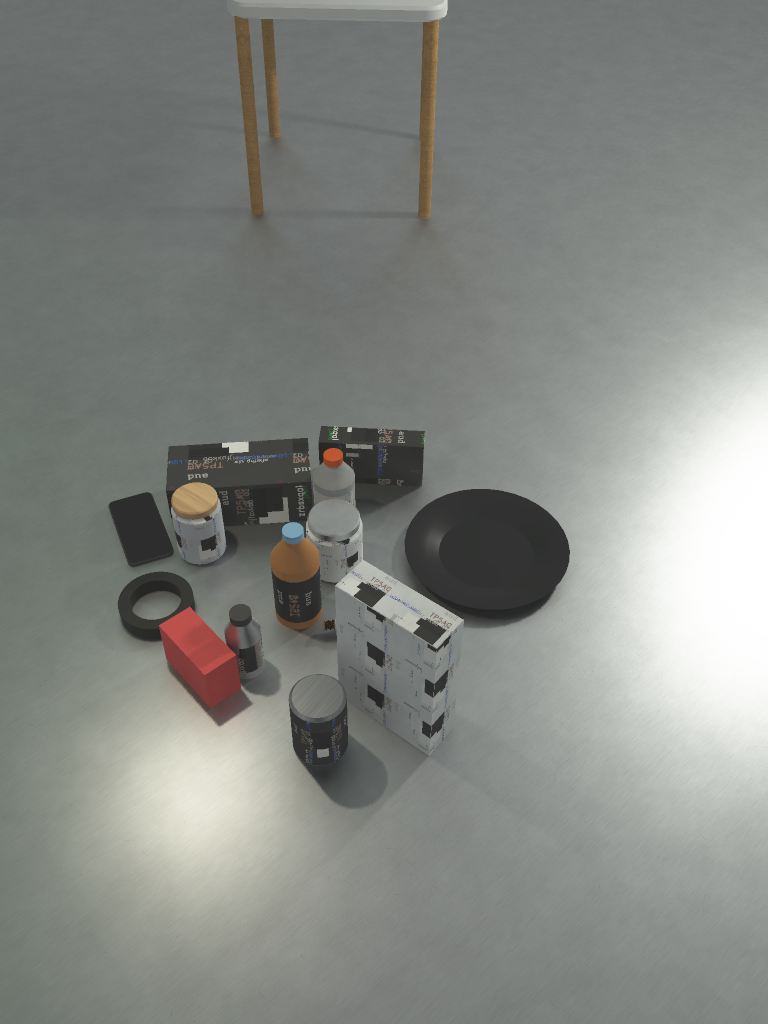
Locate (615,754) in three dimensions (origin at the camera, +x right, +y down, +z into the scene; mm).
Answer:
(310, 324, 1408)

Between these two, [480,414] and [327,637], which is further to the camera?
[480,414]

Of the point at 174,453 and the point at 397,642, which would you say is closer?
the point at 397,642

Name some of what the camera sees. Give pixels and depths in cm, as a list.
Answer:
- can [319,719]: 131.5 cm
- jar [336,537]: 154.5 cm

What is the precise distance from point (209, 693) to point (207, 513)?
28.2 cm

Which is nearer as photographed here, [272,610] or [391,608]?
[391,608]

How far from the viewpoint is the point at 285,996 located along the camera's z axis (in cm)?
118.4

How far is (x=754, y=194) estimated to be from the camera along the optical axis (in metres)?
2.479

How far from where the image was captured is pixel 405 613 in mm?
1275

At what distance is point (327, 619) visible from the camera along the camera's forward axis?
156.6 cm

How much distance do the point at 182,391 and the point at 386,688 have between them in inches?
32.22

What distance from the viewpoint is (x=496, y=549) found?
5.459ft

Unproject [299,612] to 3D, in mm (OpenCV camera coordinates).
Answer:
(-122, 146, 1526)

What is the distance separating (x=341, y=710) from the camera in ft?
4.354

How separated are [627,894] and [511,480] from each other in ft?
2.392

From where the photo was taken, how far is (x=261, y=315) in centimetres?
211.5

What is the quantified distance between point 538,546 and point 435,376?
18.33 inches

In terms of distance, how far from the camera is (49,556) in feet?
5.415
